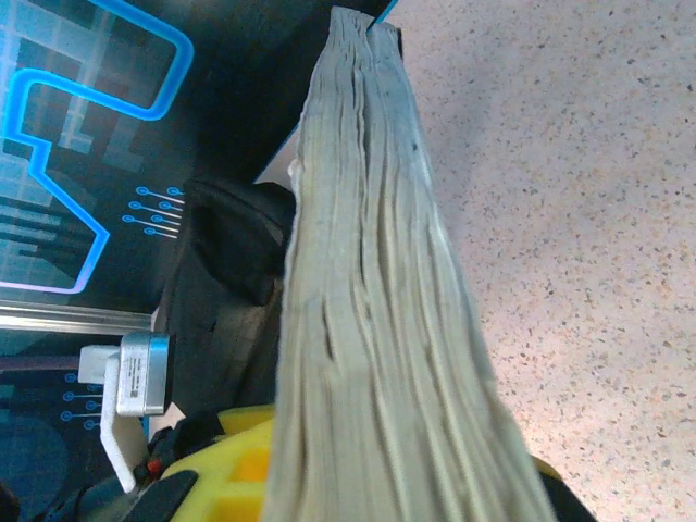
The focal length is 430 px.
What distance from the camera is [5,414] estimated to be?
0.742 metres

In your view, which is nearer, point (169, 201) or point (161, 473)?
point (161, 473)

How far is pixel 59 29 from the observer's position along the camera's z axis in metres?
0.427

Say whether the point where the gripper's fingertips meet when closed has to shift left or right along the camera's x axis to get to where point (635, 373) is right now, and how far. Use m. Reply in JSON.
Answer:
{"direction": "right", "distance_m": 0.149}

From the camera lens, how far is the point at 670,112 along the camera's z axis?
23.0 centimetres

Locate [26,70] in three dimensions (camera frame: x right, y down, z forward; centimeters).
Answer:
(-34.8, -21.0, 45.4)

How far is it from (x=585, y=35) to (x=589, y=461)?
0.262m

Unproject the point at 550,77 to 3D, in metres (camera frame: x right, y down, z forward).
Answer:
(0.138, -0.128, 0.289)

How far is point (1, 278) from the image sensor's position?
743 millimetres

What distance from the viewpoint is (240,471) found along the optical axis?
0.067 meters

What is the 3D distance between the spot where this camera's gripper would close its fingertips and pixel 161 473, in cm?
17.0

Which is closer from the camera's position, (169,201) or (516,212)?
(516,212)

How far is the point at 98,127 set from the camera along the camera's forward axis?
0.528 m

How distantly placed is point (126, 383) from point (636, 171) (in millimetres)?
295

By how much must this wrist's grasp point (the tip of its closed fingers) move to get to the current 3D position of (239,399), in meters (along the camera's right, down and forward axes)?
(-0.116, 0.105, 0.349)

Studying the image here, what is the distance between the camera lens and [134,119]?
527 mm

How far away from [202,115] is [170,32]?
110mm

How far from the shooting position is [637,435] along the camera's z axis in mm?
216

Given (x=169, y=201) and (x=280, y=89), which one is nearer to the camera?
(x=280, y=89)

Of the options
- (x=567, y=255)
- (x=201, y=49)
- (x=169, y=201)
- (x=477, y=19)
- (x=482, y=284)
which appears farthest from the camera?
(x=169, y=201)

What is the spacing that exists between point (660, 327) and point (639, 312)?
0.47 inches

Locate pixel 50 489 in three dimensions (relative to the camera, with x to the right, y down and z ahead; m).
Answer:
(-0.517, 0.389, 0.729)

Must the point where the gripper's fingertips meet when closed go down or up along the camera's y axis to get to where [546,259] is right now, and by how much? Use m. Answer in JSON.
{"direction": "up", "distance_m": 0.038}

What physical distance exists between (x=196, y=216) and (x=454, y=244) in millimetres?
297

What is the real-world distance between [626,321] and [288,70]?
0.450 metres

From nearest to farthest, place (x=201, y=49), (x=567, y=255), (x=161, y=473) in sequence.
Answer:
1. (x=161, y=473)
2. (x=567, y=255)
3. (x=201, y=49)

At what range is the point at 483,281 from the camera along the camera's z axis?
30.2cm
